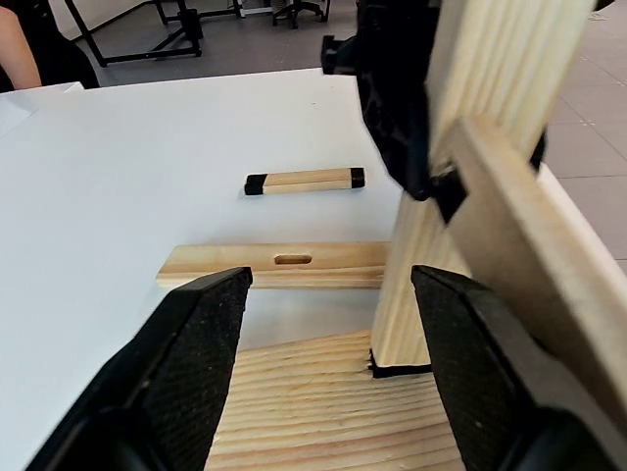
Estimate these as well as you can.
Question: What is the depth value of the spot at pixel 506,268?
(a) 4.4 cm (b) 2.6 cm (c) 11.9 cm (d) 7.2 cm
Answer: d

Question: What is the depth value of the spot at pixel 289,257?
(a) 49.6 cm (b) 23.3 cm
Answer: b

Question: What is the depth value of the spot at pixel 476,330?
(a) 12.1 cm (b) 6.1 cm (c) 17.1 cm (d) 8.6 cm
Answer: b

Question: What is the depth value of the spot at pixel 330,258?
(a) 22.9 cm (b) 7.7 cm (c) 16.0 cm (d) 11.1 cm
Answer: a

Question: What is the depth value of the spot at pixel 523,177?
(a) 7.5 cm (b) 1.9 cm (c) 0.9 cm (d) 3.8 cm
Answer: a

Question: What is the depth value of the spot at pixel 521,116?
(a) 9.2 cm (b) 0.9 cm (c) 4.2 cm (d) 1.9 cm
Answer: a

